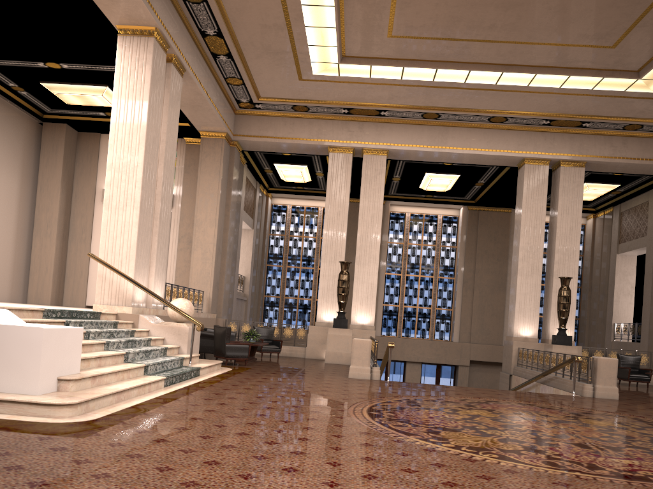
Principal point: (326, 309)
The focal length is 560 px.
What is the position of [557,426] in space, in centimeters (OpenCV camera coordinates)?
(288, 148, 701)

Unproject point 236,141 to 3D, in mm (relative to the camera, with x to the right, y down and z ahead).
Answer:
(-2695, -5057, 16899)

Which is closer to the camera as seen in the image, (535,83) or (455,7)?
(455,7)

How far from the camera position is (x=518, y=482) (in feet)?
13.6

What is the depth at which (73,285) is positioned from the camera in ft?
56.1

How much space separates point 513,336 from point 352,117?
799 cm

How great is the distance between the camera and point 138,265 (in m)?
10.6

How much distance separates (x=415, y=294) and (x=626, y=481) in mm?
19575

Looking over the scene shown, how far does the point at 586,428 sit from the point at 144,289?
7191 mm

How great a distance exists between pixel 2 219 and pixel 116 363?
10.3 meters

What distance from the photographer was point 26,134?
16134 millimetres

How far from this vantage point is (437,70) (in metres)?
13.4

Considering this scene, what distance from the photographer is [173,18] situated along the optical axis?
36.7 ft

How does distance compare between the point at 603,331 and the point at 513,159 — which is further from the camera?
the point at 603,331

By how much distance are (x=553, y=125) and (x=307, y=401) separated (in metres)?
12.7

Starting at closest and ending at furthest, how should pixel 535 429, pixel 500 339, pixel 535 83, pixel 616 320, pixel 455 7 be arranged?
1. pixel 535 429
2. pixel 455 7
3. pixel 535 83
4. pixel 616 320
5. pixel 500 339

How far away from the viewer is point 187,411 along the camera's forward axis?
607 centimetres

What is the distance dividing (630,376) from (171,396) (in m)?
12.6

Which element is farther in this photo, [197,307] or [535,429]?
[197,307]

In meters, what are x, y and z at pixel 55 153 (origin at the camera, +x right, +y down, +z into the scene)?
(-7.98, -4.59, 16.52)

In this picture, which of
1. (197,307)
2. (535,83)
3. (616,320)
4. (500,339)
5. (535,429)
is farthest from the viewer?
(500,339)

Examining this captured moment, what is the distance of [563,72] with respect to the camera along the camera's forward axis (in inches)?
518

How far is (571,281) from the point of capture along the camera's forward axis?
644 inches
